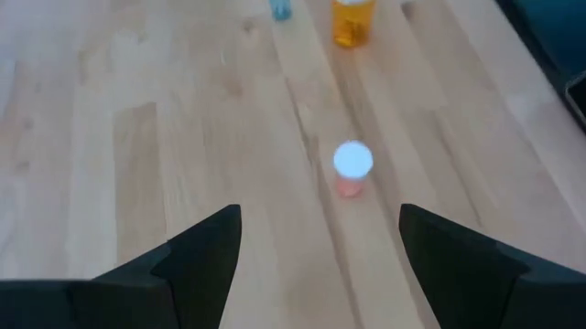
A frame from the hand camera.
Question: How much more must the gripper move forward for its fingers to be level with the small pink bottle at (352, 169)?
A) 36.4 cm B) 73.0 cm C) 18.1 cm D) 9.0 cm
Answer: D)

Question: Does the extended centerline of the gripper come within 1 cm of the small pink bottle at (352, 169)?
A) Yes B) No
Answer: B)

